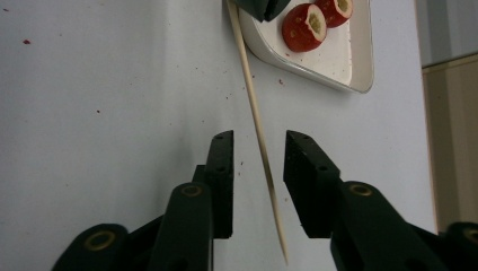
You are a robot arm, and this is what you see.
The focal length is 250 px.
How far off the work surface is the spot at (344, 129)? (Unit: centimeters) It's 0cm up.
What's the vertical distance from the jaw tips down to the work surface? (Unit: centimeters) The tips are 3cm up.
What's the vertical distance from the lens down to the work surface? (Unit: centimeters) The camera is at 11cm.
